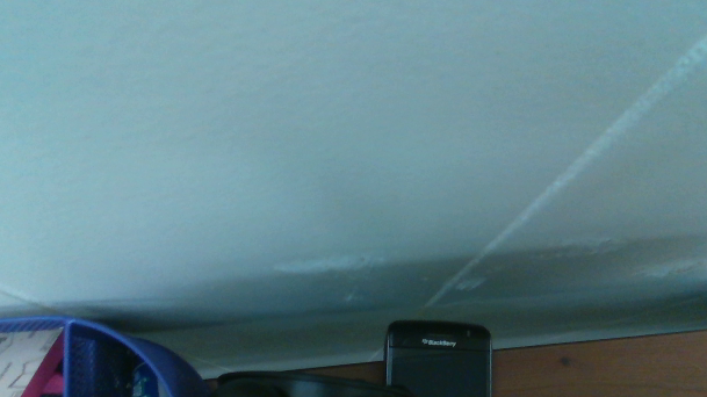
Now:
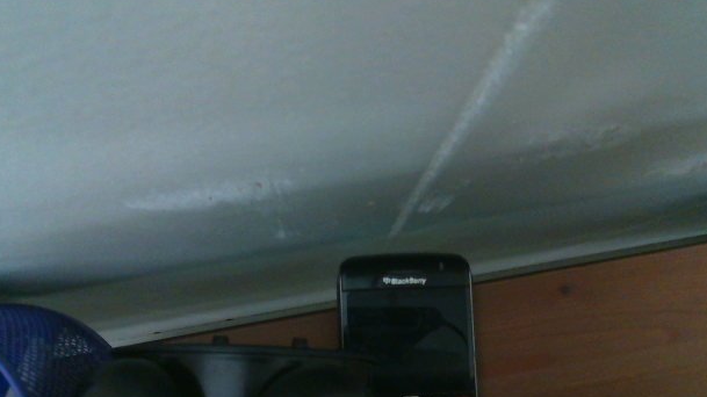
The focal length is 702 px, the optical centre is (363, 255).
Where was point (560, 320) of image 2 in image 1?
[560, 386]
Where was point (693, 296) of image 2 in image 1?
[668, 375]
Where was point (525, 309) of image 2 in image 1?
[532, 374]
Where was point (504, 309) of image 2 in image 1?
[516, 373]
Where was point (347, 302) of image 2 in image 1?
[392, 356]
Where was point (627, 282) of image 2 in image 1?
[615, 359]
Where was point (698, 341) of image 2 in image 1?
out of view
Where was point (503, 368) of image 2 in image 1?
out of view
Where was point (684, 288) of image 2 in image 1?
[661, 368]
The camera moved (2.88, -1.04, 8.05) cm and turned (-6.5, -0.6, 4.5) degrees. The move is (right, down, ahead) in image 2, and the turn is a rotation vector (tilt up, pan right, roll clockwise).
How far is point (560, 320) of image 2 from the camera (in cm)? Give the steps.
In image 1: (560, 386)
Lens distortion: small
Corrected for the turn = (560, 386) rotated by (6.5, 0.6, -4.5) degrees = (572, 289)
Disparity in y = 289 − 320 = -31 px
Pixels from centre = 289 − 255 = 34 px
Depth = (focal length × move down − pixels from centre × move ahead) ÷ disparity = (702 × (-1.04) − 34 × 8.05) ÷ (-31) = (-730.08 − 273.7) ÷ (-31) = -1003.78 ÷ (-31) = 32.4 cm
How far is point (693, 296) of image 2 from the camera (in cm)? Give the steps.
In image 1: (668, 375)
Lens distortion: small
Corrected for the turn = (668, 375) rotated by (6.5, 0.6, -4.5) degrees = (679, 270)
Disparity in y = 270 − 296 = -26 px
Pixels from centre = 270 − 255 = 15 px
Depth = (focal length × move down − pixels from centre × move ahead) ÷ disparity = (702 × (-1.04) − 15 × 8.05) ÷ (-26) = (-730.08 − 120.75) ÷ (-26) = -850.83 ÷ (-26) = 32.7 cm
